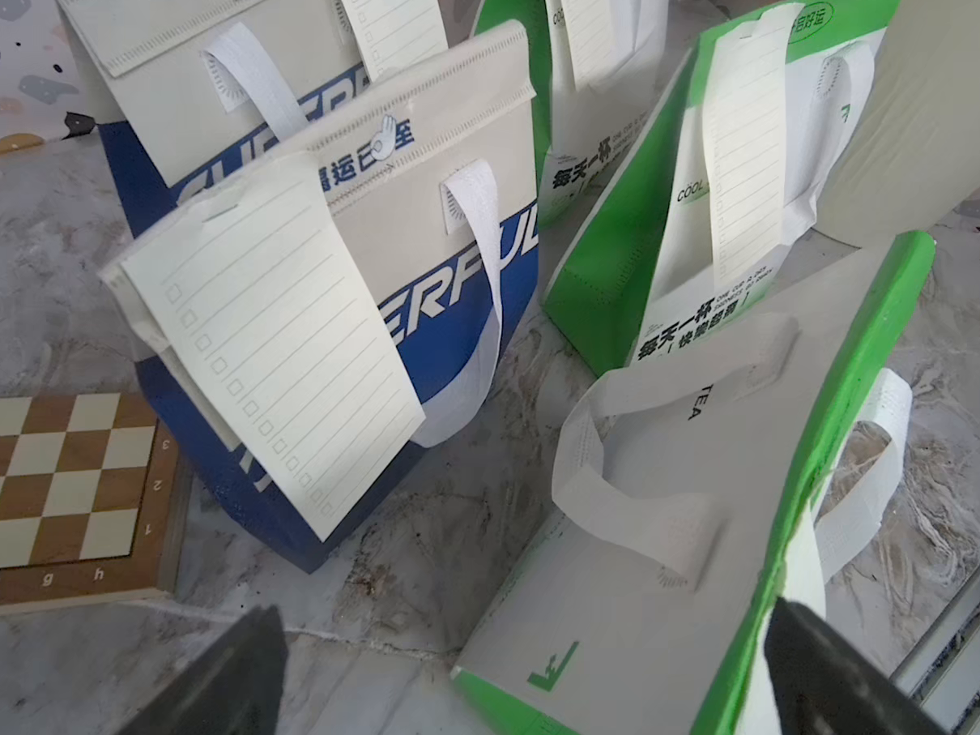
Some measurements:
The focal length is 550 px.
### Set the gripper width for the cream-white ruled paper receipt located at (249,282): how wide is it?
7 cm

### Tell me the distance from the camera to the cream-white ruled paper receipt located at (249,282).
18 cm

